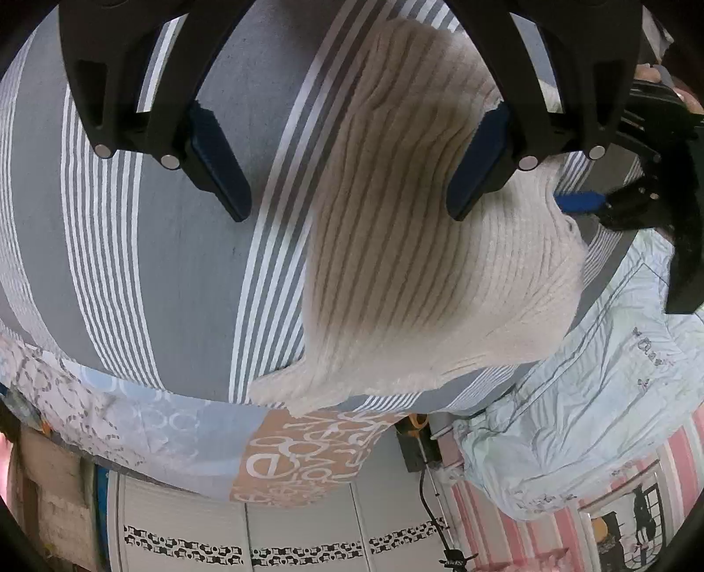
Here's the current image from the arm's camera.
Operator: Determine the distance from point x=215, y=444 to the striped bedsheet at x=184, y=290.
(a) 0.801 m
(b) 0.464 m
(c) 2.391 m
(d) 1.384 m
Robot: a
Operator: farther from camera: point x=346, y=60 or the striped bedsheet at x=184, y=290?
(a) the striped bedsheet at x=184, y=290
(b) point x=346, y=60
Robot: a
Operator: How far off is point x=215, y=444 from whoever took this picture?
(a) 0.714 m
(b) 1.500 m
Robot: a
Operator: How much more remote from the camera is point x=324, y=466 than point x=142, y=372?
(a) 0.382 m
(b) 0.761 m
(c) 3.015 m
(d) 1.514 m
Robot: b
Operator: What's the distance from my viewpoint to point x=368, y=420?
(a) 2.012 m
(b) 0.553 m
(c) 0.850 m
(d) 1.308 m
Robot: c
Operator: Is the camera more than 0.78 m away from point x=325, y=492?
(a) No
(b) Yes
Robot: b
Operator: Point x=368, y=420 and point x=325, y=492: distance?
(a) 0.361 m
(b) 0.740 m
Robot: b
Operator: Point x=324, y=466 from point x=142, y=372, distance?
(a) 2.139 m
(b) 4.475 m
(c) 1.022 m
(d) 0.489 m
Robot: c
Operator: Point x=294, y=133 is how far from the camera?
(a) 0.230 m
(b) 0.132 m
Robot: b
